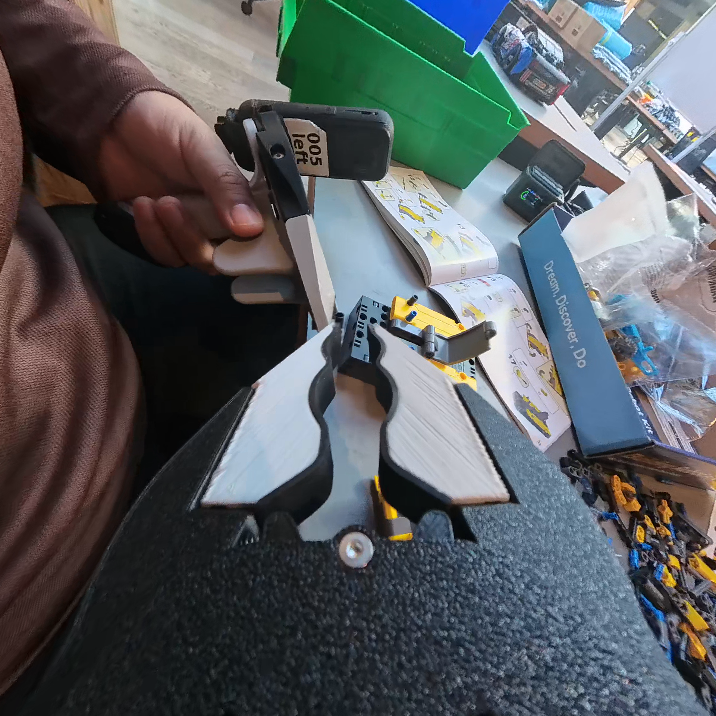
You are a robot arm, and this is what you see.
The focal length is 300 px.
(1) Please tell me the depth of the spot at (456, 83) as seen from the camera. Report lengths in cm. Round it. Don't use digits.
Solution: Thirty-two centimetres
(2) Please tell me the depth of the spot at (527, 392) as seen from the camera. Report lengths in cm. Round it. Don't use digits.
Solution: Twenty-nine centimetres
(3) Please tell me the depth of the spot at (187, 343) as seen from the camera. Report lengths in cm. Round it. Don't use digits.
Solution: Twenty-seven centimetres
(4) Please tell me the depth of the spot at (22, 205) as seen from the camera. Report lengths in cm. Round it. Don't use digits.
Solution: Sixteen centimetres
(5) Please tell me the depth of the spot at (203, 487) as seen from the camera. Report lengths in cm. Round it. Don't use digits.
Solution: Seven centimetres
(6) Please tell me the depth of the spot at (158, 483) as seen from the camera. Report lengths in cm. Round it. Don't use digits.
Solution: Seven centimetres
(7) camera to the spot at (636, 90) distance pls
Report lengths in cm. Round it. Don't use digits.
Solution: Two hundred twenty-five centimetres
